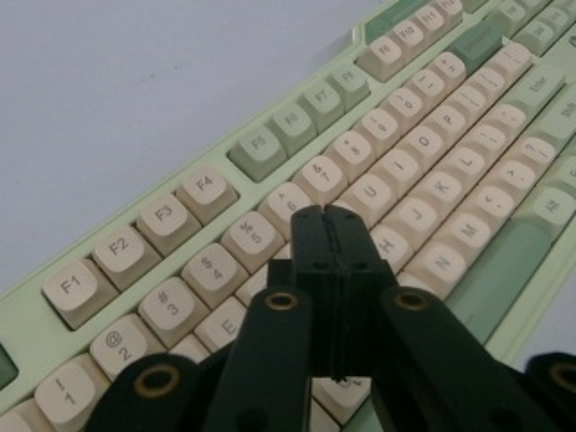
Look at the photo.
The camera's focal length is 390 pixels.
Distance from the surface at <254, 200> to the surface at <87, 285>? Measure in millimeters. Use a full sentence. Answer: The estimated distance from the surface at <254, 200> to the surface at <87, 285> is 67 mm.
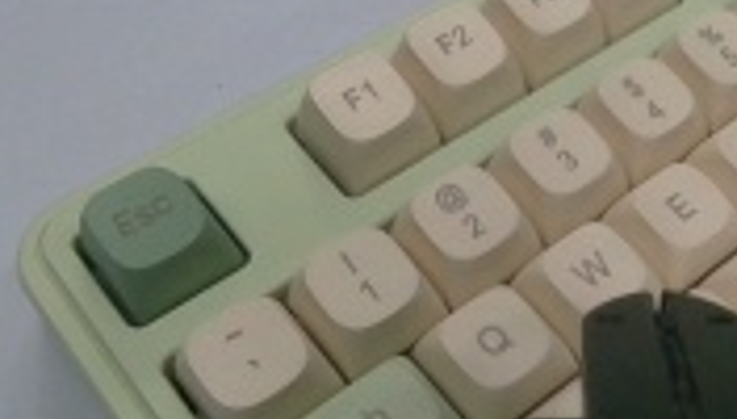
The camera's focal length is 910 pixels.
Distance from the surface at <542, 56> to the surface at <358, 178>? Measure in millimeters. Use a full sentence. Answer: The estimated distance from the surface at <542, 56> to the surface at <358, 178> is 39 mm.
